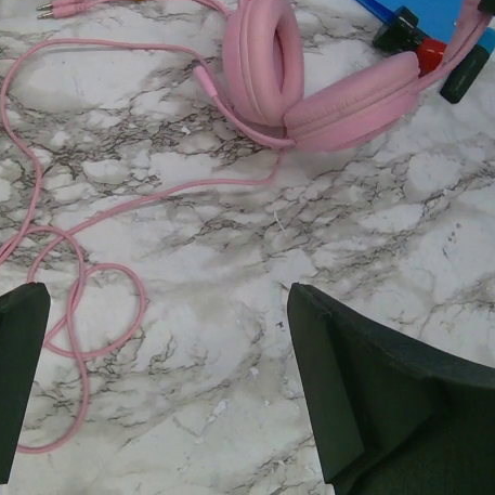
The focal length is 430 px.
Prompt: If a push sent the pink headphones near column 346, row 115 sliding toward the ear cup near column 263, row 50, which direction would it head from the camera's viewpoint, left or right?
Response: Left.

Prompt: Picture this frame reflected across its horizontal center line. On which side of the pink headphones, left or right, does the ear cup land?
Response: Left.

